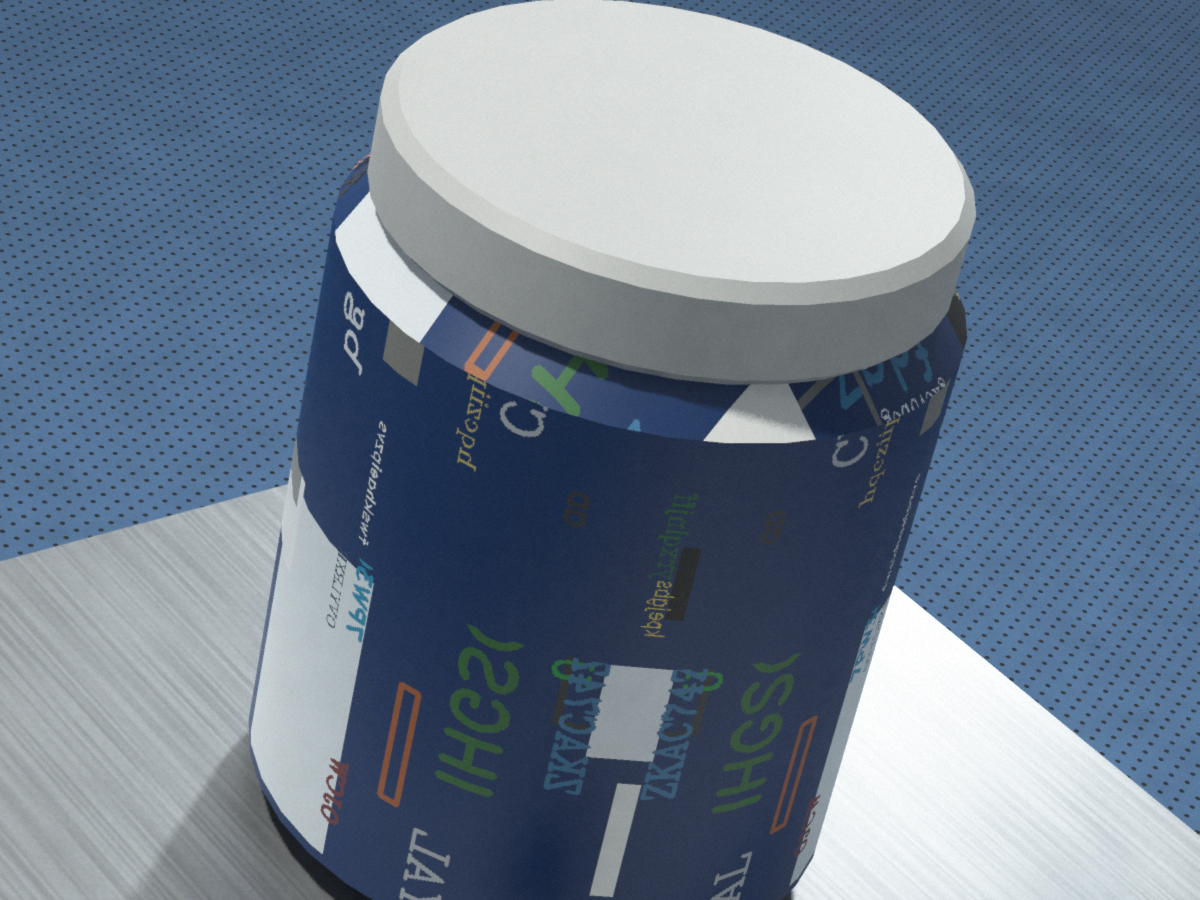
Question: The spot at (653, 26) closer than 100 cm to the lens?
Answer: yep

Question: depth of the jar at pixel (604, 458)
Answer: 39 cm

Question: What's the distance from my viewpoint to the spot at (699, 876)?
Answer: 44 cm

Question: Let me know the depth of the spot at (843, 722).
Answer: 44 cm

